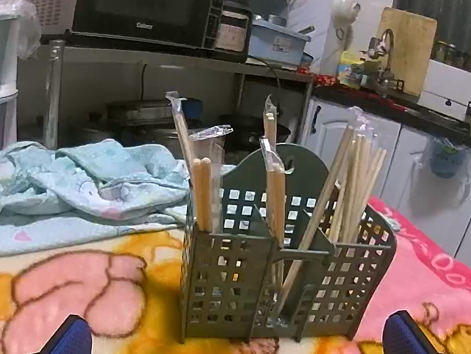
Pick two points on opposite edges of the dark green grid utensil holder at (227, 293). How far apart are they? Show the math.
Actual size ~ 17.5 cm
Opposite edges: (287, 144), (288, 336)
Size in the image = sqrt((288 - 287)**2 + (336 - 144)**2) = 192 px
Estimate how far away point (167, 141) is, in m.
0.968
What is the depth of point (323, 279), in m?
0.293
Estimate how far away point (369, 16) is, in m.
1.711
